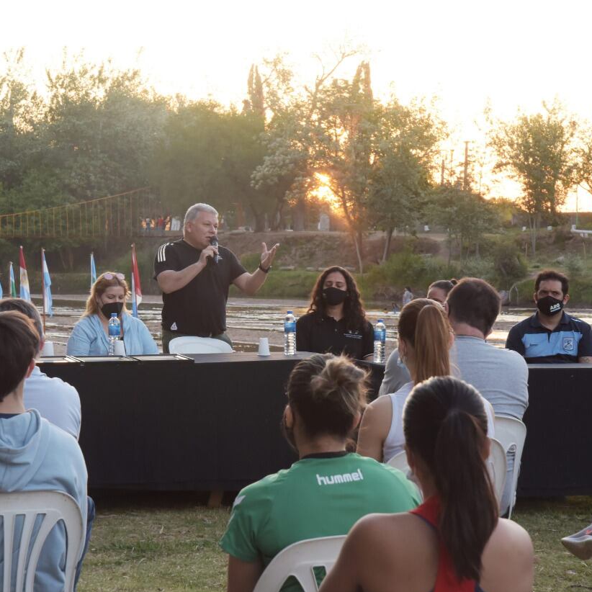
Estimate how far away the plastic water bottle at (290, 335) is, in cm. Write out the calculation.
Edges: (289, 310), (289, 355)
True size ≈ 31.4 cm
Size in pixels = 355 − 310 = 45 px
Focal length ≈ 990 px
Depth = focal length × true size ÷ size in pixels = 990 × 31.4 ÷ 45 = 690.8 cm
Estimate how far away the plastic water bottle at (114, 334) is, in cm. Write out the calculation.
Edges: (114, 313), (114, 354)
True size ≈ 29.3 cm
Size in pixels = 354 − 313 = 41 px
Depth = focal length × true size ÷ size in pixels = 990 × 29.3 ÷ 41 = 707.5 cm
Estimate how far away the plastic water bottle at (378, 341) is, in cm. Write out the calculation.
Edges: (380, 318), (379, 362)
True size ≈ 31.0 cm
Size in pixels = √((380 − 379)² + (362 − 318)²) = 44 px
Depth = focal length × true size ÷ size in pixels = 990 × 31.0 ÷ 44 = 697.5 cm
